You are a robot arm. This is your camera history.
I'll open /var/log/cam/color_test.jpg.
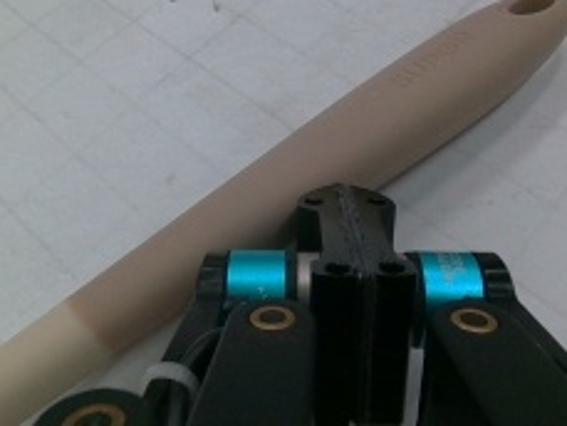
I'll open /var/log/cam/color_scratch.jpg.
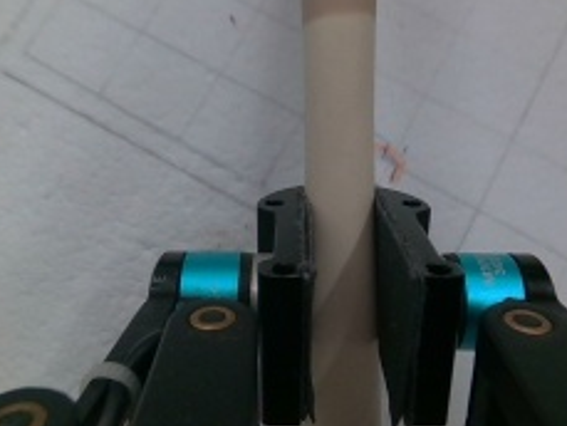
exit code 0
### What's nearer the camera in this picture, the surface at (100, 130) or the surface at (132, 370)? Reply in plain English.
For the surface at (100, 130) versus the surface at (132, 370), closer to the camera is the surface at (132, 370).

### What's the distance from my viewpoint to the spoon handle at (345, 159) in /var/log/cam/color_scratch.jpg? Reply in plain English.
The estimated depth of the spoon handle at (345, 159) in /var/log/cam/color_scratch.jpg from the camera is 0.094 m.

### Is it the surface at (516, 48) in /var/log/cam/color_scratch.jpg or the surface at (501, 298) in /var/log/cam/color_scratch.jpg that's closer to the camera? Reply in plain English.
Between the surface at (516, 48) in /var/log/cam/color_scratch.jpg and the surface at (501, 298) in /var/log/cam/color_scratch.jpg, the one that comes first in depth is the surface at (501, 298) in /var/log/cam/color_scratch.jpg.

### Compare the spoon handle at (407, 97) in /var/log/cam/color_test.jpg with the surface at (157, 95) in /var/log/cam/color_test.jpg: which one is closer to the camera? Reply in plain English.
Comparing the spoon handle at (407, 97) in /var/log/cam/color_test.jpg and the surface at (157, 95) in /var/log/cam/color_test.jpg, the smaller distance from the camera belongs to the spoon handle at (407, 97) in /var/log/cam/color_test.jpg.

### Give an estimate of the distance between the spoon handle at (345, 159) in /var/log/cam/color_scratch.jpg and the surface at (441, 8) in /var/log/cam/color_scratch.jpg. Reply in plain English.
The spoon handle at (345, 159) in /var/log/cam/color_scratch.jpg and the surface at (441, 8) in /var/log/cam/color_scratch.jpg sit about 0.067 m from each other.

